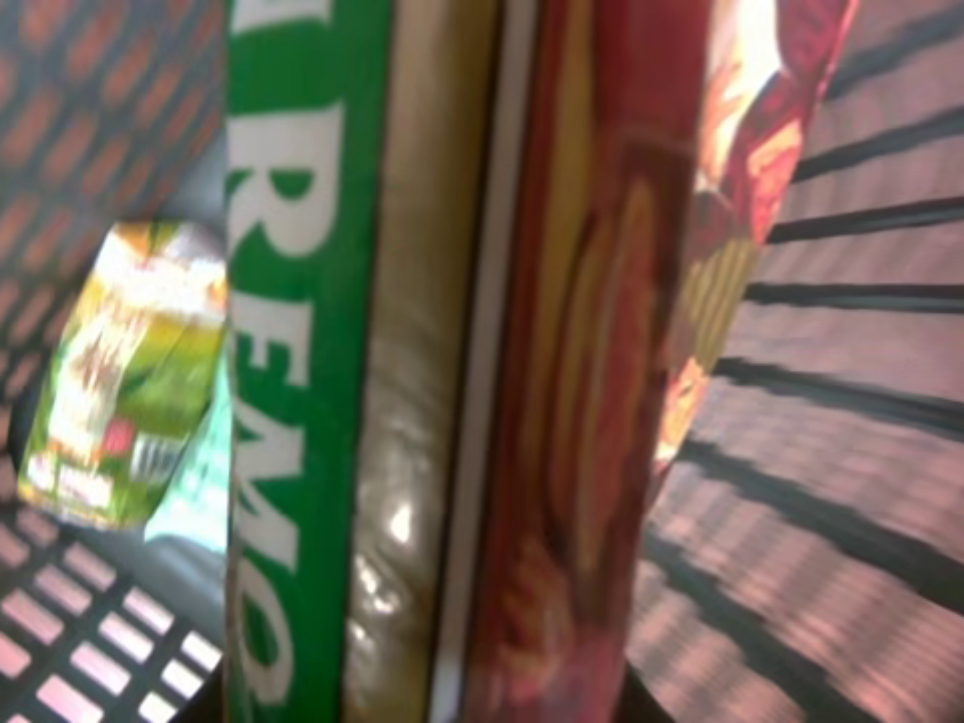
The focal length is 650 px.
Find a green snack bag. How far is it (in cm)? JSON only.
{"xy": [133, 362], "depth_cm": 29.8}
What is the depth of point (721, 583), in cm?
18.5
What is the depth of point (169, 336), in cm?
30.0
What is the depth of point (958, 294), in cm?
17.9
